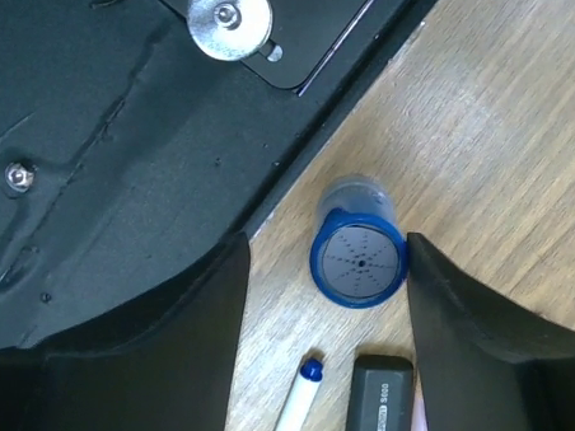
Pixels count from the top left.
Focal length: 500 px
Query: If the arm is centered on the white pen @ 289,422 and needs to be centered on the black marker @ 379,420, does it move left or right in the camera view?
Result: right
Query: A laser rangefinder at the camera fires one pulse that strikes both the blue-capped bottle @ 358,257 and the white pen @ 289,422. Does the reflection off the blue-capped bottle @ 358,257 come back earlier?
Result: yes
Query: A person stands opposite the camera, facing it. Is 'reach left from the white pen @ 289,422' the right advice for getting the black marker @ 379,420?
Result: yes
